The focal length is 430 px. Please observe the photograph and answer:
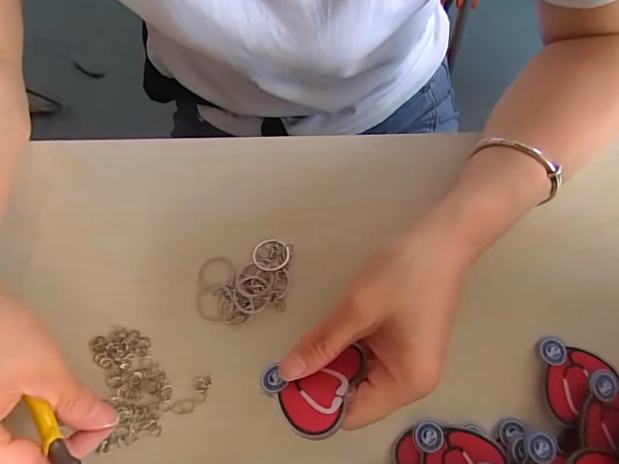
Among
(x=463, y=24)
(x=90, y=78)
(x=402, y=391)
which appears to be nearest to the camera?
(x=402, y=391)

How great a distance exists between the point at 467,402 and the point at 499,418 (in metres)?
0.021

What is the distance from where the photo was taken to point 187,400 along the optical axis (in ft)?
0.894

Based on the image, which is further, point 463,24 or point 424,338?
point 463,24

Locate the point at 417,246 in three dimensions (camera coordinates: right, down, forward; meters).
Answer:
(0.055, 0.007, 0.212)

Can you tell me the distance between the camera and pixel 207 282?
0.961 feet

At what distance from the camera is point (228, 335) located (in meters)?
0.282

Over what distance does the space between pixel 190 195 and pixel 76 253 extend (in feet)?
0.290

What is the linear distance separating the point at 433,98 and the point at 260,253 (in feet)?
1.099

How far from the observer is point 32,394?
217 millimetres

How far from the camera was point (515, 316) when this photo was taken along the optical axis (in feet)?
0.912

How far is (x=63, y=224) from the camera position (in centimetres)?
31.2

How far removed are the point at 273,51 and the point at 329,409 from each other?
22.1 centimetres

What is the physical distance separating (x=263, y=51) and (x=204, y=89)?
0.521 feet

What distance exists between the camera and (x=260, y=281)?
0.284 metres

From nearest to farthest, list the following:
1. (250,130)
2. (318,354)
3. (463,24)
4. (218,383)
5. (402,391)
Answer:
(402,391) → (318,354) → (218,383) → (250,130) → (463,24)

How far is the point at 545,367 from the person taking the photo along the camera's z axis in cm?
26.2

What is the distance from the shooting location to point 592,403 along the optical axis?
24.7 centimetres

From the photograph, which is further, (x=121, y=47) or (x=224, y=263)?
(x=121, y=47)

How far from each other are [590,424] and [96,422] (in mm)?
282

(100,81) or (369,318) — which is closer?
(369,318)

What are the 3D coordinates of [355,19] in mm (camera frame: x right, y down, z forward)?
(28, -130, 259)

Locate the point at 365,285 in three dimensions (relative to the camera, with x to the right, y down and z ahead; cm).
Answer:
(2.8, 2.7, 21.1)
